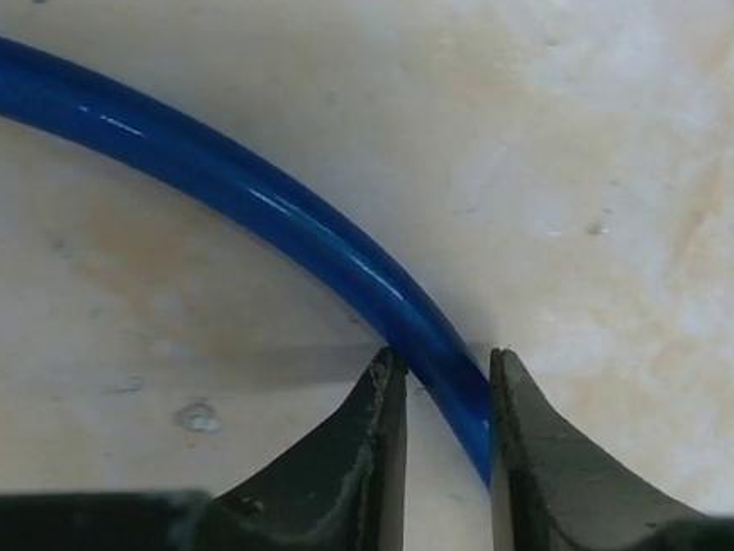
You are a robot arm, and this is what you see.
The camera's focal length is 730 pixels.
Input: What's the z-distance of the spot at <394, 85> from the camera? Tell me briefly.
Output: Roughly 5.1 in from the viewpoint.
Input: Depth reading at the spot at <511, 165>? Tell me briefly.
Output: Roughly 5.4 in.
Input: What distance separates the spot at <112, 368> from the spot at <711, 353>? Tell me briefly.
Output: 5.0 in or so.
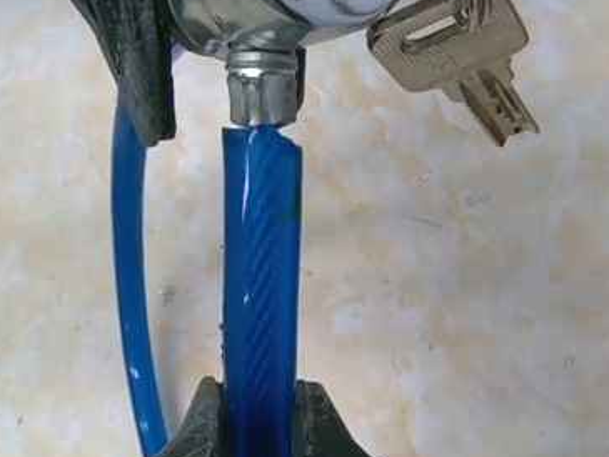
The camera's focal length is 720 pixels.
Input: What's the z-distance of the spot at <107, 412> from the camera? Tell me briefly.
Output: Roughly 12.5 in from the viewpoint.
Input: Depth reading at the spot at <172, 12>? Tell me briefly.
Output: Roughly 4.8 in.
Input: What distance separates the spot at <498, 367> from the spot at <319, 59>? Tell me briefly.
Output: 6.7 in or so.
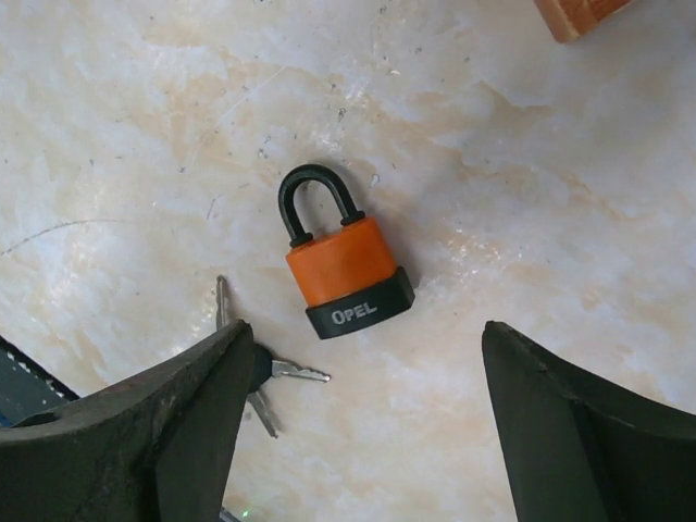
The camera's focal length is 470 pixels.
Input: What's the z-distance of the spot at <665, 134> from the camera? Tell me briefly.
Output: Roughly 6.2 in from the viewpoint.
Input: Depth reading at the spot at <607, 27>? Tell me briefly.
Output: Roughly 6.0 in.
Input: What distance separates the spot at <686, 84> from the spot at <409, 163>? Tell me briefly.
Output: 4.0 in or so.
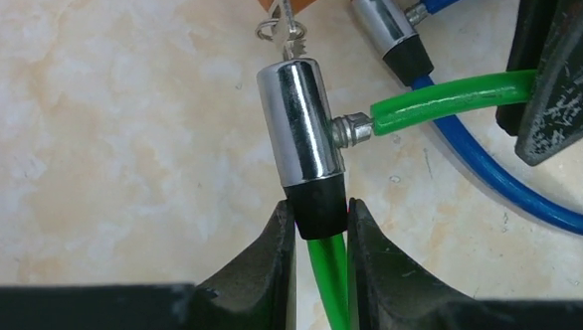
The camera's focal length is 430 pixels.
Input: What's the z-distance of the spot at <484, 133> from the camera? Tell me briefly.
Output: Roughly 9.8 in from the viewpoint.
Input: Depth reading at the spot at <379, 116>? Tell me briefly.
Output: Roughly 5.6 in.
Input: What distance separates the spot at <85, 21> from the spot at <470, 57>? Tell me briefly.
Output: 9.5 in or so.
